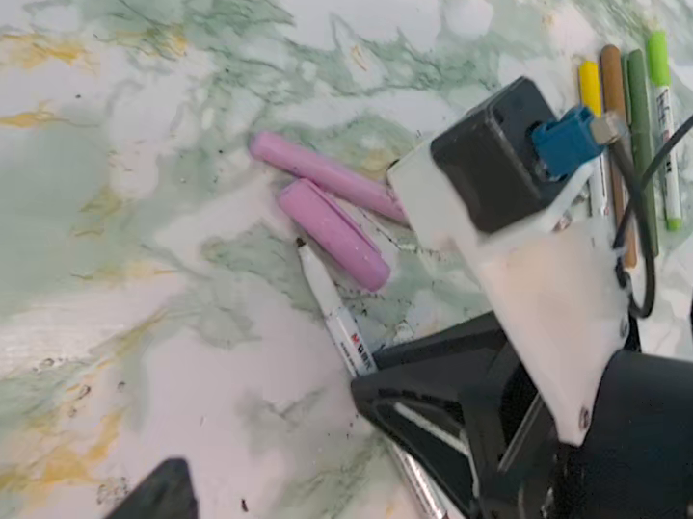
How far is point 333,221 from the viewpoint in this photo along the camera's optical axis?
27.2 centimetres

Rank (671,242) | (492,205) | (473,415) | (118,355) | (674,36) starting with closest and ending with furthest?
(492,205), (473,415), (118,355), (671,242), (674,36)

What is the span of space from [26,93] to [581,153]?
17.8 centimetres

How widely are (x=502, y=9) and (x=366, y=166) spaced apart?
141 millimetres

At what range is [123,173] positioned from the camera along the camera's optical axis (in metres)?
0.240

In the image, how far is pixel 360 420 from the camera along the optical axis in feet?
0.942

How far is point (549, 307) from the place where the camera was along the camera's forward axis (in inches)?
7.30

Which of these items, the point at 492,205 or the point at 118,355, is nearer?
the point at 492,205

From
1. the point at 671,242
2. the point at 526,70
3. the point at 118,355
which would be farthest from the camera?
the point at 671,242

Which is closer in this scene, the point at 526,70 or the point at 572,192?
the point at 572,192

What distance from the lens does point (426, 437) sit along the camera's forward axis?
0.261 m

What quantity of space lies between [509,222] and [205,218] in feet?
0.404

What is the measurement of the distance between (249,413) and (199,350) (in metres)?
0.029

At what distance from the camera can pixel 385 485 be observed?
29.2 centimetres

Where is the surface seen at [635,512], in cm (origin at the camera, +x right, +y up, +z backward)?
(8.1, -6.4, -18.4)

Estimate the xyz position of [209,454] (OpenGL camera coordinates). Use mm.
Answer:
(-44, -59, -253)

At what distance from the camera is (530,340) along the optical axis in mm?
184

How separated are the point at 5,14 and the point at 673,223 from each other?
0.402 metres

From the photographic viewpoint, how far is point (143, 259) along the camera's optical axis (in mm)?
242

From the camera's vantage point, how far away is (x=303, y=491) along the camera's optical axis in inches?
10.67

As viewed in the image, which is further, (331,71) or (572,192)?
(331,71)

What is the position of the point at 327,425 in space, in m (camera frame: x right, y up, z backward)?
(-0.004, -0.058, -0.279)

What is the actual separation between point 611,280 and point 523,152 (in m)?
0.060
